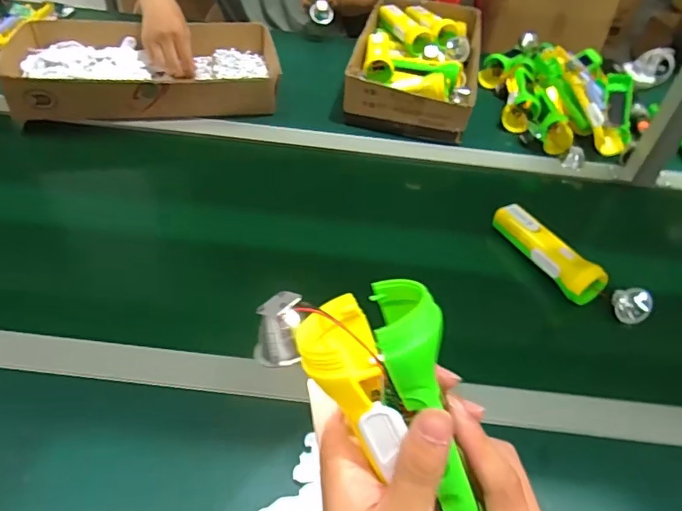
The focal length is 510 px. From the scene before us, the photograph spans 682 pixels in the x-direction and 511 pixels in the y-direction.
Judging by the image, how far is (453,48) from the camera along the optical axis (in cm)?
94.6

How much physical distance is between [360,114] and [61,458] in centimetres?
62.9

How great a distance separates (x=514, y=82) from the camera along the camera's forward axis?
0.944m

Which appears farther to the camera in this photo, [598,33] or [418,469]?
[598,33]

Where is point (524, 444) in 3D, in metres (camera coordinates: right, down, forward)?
(0.178, 0.183, 0.492)

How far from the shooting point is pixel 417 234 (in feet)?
3.595

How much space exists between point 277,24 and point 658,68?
868 mm

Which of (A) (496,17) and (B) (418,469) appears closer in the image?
(B) (418,469)

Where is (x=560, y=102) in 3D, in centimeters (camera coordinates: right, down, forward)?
(38.9, -27.1, 89.0)

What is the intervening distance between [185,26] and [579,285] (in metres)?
0.764

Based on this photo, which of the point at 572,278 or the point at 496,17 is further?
the point at 496,17

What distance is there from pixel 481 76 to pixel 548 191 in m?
0.271

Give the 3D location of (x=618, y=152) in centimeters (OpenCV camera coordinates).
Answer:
(45.9, -17.1, 83.5)

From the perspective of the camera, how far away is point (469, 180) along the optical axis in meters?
0.985

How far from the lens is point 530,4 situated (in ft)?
6.961

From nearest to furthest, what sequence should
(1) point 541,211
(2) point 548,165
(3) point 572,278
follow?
1. (3) point 572,278
2. (2) point 548,165
3. (1) point 541,211

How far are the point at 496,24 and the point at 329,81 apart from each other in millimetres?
1611

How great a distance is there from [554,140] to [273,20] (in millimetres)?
776

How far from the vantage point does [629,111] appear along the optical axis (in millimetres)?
888

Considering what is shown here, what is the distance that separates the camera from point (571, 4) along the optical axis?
2092 millimetres

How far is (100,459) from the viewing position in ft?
1.542

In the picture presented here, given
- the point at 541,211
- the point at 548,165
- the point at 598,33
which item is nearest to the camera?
the point at 548,165

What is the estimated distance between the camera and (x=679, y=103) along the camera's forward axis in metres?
0.716
